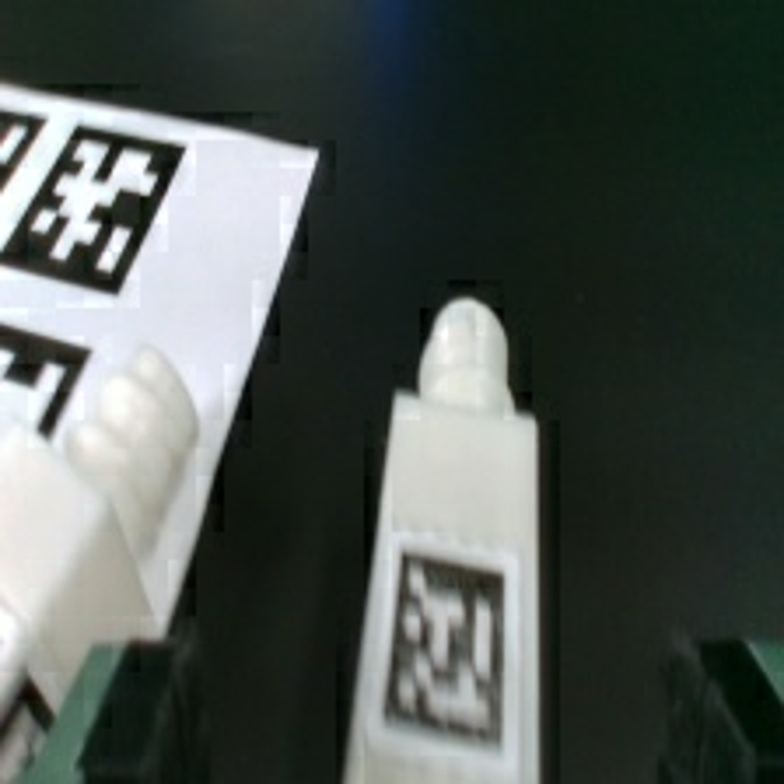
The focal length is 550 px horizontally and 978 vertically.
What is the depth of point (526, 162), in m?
0.206
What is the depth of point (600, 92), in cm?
22.4
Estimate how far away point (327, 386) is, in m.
0.163
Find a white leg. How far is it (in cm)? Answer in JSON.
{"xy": [456, 491], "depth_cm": 11.0}
